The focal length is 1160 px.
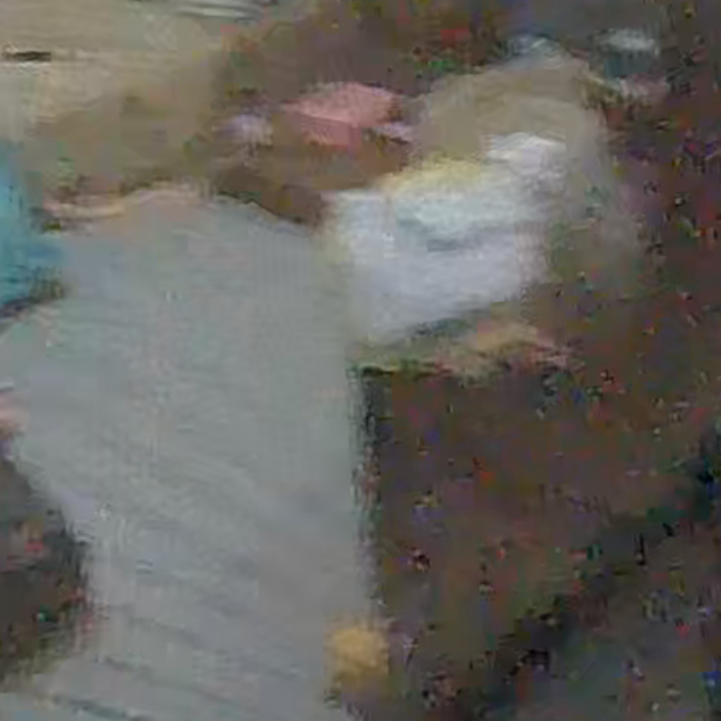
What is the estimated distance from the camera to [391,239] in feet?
3.60

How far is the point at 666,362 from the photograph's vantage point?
3.653ft

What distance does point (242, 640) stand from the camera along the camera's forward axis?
39.33 inches

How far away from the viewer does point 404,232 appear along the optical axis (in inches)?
43.07

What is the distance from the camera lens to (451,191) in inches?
42.09

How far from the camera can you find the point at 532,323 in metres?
1.07

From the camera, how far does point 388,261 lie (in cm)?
109.4

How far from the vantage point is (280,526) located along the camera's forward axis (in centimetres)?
111.4
